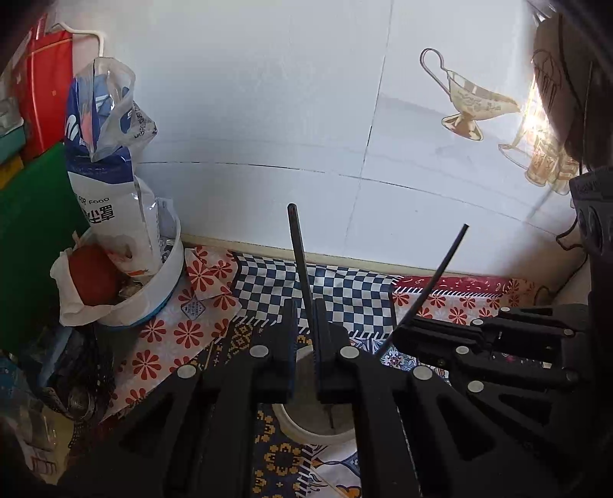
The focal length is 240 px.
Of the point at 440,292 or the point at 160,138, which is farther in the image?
the point at 440,292

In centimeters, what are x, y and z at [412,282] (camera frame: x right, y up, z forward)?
(16.3, -5.5, 33.6)

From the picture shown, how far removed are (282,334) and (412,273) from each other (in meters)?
0.285

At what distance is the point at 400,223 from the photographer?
285mm

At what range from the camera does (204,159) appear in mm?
252

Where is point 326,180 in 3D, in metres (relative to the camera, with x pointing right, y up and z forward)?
(0.022, 0.074, 0.258)

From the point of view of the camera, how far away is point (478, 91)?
15.0 centimetres

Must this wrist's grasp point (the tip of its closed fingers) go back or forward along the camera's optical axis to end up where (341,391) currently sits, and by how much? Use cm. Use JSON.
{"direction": "back", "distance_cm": 6.4}

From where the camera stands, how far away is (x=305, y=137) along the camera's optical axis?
0.737ft

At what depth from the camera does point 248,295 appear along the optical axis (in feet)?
1.084

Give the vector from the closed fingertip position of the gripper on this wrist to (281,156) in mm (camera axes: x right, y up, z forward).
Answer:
(-28, 133, 112)

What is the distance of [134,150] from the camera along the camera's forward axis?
14.3 cm

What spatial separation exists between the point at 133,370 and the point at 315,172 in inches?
12.93

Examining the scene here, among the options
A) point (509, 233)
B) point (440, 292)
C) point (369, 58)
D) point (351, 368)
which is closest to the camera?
point (351, 368)

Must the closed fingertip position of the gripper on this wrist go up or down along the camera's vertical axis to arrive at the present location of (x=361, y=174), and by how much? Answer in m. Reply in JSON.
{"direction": "up", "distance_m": 0.114}

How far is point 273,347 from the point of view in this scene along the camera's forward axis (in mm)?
85

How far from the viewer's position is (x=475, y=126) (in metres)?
0.178

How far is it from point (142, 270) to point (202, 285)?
0.090 m

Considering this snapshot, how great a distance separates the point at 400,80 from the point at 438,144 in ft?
0.260

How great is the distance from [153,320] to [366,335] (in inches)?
11.63

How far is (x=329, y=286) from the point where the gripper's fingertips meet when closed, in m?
0.225

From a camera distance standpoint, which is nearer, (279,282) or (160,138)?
(160,138)

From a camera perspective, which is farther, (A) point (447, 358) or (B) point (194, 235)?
(B) point (194, 235)

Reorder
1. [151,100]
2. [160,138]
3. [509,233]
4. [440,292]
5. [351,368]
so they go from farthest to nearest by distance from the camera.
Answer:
1. [440,292]
2. [509,233]
3. [160,138]
4. [151,100]
5. [351,368]

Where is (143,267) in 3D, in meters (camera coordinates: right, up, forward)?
(-0.175, -0.022, 0.209)

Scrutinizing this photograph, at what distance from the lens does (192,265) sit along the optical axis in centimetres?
28.7

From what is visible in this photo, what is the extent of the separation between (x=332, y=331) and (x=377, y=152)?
197 mm
